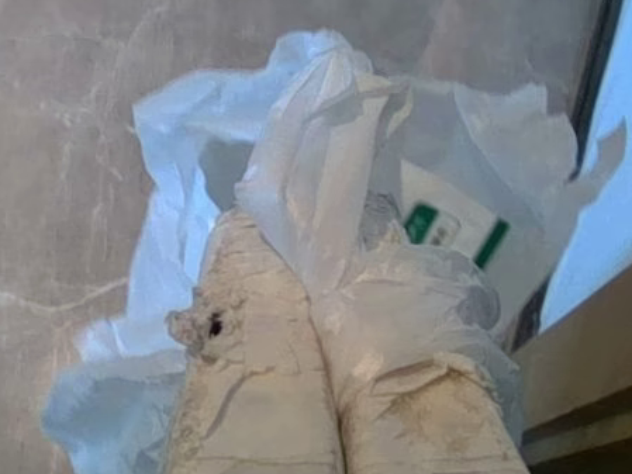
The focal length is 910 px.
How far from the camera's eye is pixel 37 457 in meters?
0.71

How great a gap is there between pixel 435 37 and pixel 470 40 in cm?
3.2

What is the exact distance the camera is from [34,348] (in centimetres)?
73.7

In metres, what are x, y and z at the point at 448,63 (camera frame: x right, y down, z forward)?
(0.116, -0.157, 0.848)

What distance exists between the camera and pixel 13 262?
760mm

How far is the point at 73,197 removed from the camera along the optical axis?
782 mm

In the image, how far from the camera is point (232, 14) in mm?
847

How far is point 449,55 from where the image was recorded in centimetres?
84.7

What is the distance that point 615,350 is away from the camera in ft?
1.51

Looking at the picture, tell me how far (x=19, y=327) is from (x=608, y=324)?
1.569ft

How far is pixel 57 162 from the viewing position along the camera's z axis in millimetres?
791

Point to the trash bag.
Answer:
(344, 165)

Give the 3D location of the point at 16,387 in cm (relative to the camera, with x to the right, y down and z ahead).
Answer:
(-25.0, 12.5, 72.6)
